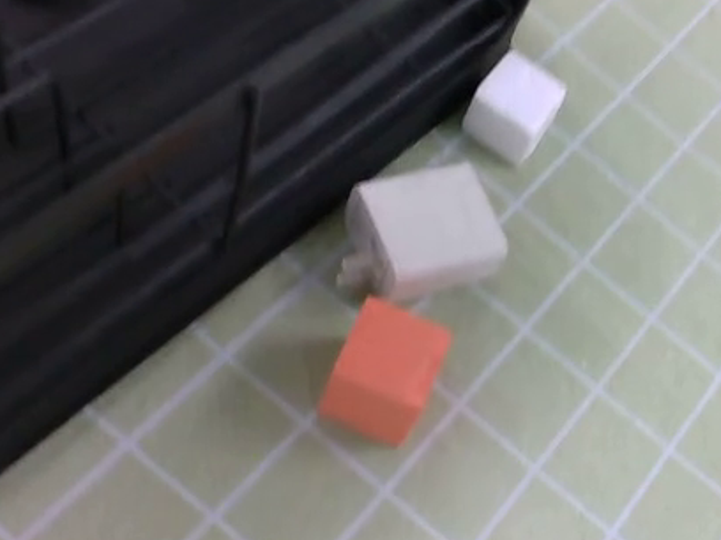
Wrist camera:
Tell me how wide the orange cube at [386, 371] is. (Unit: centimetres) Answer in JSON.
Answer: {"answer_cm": 3.6}
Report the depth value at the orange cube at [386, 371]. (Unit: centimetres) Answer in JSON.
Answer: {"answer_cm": 39.2}
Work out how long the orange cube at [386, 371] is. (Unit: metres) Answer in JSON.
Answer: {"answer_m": 0.051}
